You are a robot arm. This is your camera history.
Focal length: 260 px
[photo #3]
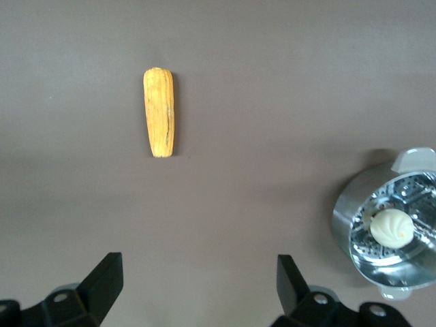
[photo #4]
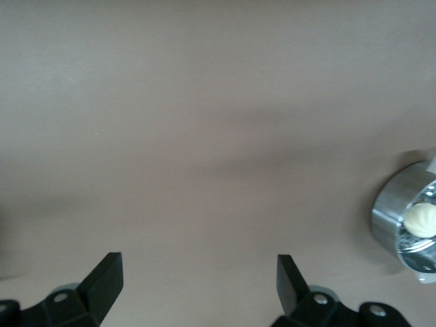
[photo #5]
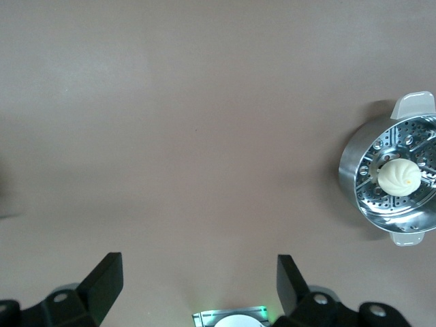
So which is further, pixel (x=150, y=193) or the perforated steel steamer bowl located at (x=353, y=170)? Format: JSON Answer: {"result": "pixel (x=150, y=193)"}
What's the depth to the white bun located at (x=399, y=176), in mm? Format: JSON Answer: {"result_mm": 523}
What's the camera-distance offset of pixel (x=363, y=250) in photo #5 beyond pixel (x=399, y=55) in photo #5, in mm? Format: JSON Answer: {"result_mm": 127}
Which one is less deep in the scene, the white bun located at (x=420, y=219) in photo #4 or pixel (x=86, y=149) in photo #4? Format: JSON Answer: {"result": "pixel (x=86, y=149) in photo #4"}
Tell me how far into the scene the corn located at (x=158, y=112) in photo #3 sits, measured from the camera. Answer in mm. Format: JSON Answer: {"result_mm": 452}
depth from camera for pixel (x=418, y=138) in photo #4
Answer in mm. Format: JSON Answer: {"result_mm": 559}
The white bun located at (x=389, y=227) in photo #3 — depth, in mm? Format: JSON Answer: {"result_mm": 515}
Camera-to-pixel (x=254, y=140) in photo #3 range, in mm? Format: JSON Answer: {"result_mm": 510}
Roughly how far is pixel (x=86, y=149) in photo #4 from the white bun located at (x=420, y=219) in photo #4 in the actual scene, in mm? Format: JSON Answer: {"result_mm": 703}
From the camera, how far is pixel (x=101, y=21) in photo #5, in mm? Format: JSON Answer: {"result_mm": 499}
